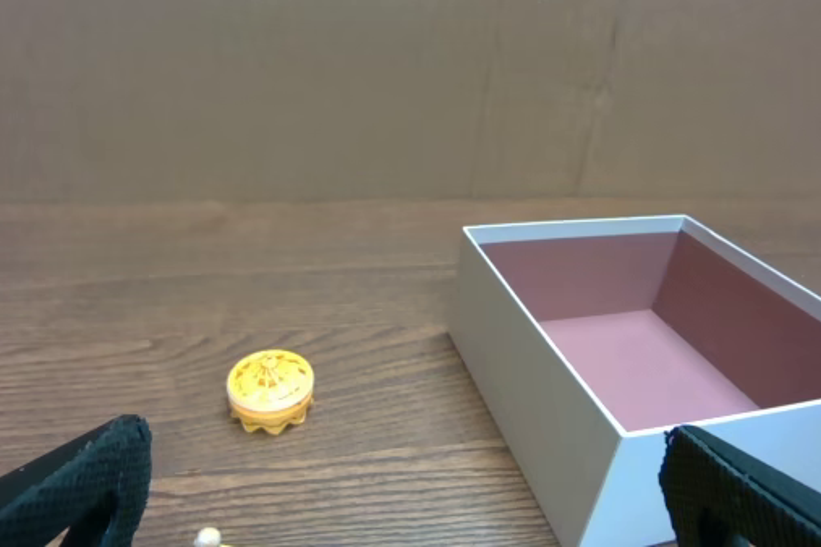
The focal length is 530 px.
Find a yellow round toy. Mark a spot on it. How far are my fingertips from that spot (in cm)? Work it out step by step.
Where the fingertips would meet: at (404, 444), depth ≈ 9.5 cm
Yellow round toy: at (272, 376), depth ≈ 31.9 cm
Ahead = object depth − fingertip depth = 31.9 − 9.5 = 22.4 cm
Right of the fingertips ≈ -8.2 cm
Down from the fingertips ≈ 3.8 cm
Total distance = √(ahead² + right² + down²) = √(22.4² + (-8.2)² + 3.8²) = 24.2 cm
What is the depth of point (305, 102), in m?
0.56
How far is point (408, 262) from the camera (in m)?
0.50
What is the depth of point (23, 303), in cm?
40.2
